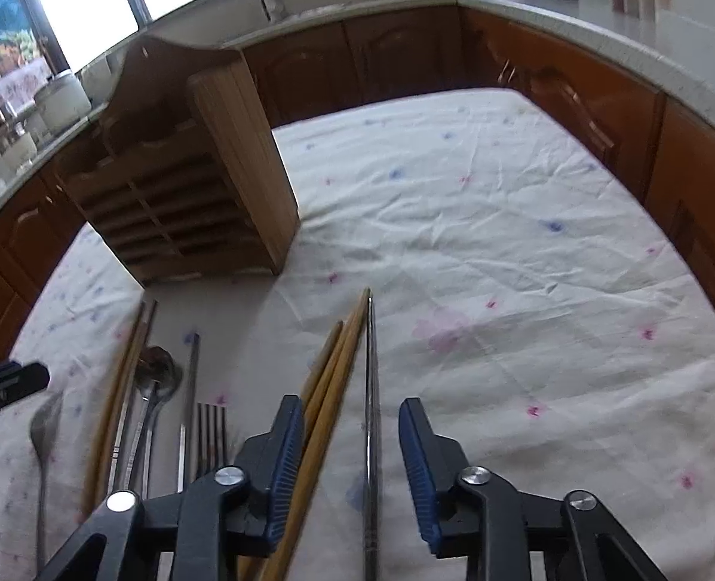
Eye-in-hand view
> Which of these two is further from the camera: the spot at pixel (159, 364), the spot at pixel (254, 30)?
spot at pixel (254, 30)
> What distance separates the spot at pixel (213, 157) from the spot at pixel (316, 544) in centimeters? Digits only.
19.7
> Please report the distance between the lens and the spot at pixel (213, 157). (in centimeters) Digits only.
18.1
> What's the depth to the spot at pixel (316, 544) in centimeters? Digits only.
12.6
> Along the viewing direction, how far away is the spot at pixel (251, 62) in centimeters? Digits only.
100.4
